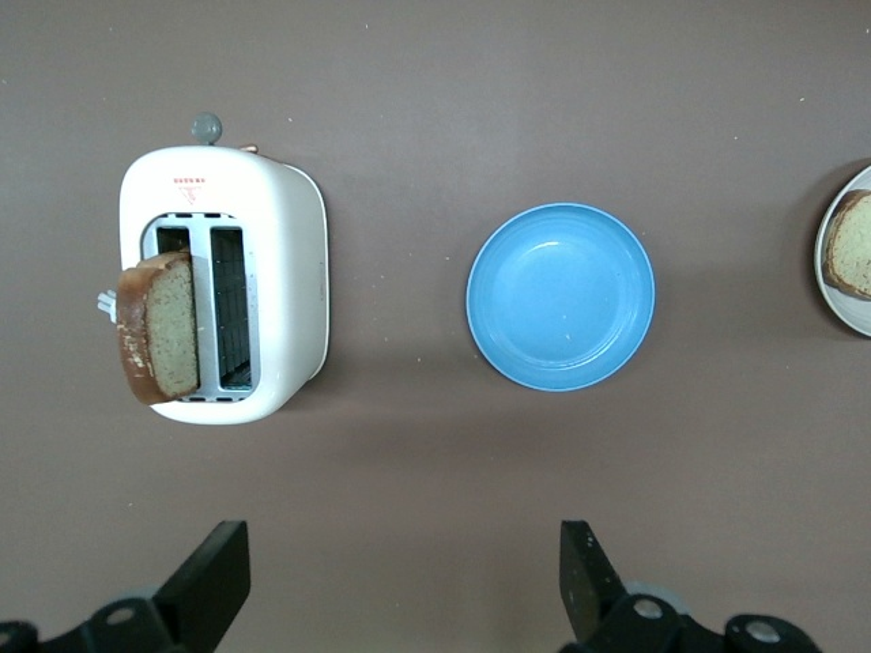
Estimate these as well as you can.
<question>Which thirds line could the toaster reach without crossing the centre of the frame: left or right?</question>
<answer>left</answer>
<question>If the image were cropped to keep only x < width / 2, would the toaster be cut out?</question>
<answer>no</answer>
